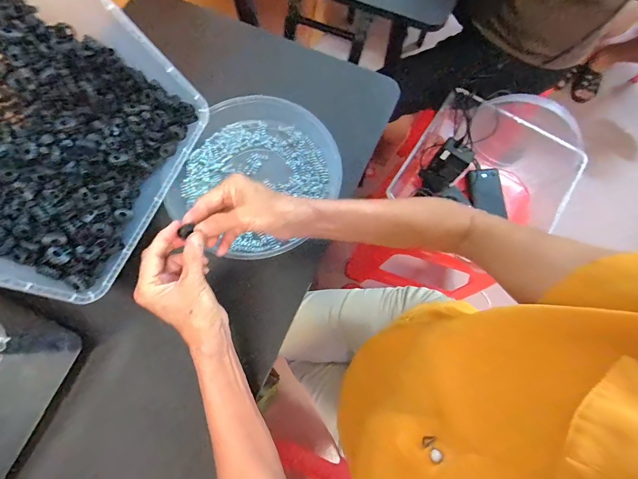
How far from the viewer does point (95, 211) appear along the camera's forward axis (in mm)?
388

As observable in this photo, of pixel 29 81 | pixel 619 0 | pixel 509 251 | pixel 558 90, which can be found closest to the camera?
pixel 509 251

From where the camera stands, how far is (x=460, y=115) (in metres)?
0.694

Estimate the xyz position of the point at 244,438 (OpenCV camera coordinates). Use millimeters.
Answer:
(-74, 198, 308)

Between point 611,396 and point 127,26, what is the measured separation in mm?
507

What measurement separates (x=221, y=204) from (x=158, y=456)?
0.471 m

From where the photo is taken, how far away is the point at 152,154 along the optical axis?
0.417 meters

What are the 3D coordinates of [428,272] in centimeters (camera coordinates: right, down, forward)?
(34.7, 10.6, 97.9)

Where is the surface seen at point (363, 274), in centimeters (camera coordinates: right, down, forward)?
(16.4, 12.8, 114.7)

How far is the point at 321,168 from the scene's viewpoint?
1.489ft

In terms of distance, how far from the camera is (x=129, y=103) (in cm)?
40.0

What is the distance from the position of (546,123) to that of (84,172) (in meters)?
0.796

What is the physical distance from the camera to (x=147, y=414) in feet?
1.698

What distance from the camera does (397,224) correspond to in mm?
356

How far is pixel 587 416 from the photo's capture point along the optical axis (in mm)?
155

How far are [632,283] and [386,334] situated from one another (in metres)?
0.334

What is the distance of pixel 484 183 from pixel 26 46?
0.834 meters

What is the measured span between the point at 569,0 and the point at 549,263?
1.999 ft

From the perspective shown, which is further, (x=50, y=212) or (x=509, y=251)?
(x=50, y=212)

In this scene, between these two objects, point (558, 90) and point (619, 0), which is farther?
point (558, 90)

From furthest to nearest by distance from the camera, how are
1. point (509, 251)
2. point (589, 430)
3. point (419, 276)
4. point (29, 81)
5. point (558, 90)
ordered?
point (558, 90) > point (419, 276) > point (29, 81) > point (509, 251) > point (589, 430)

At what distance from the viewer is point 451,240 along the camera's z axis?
34.9 cm

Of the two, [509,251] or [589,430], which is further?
[509,251]
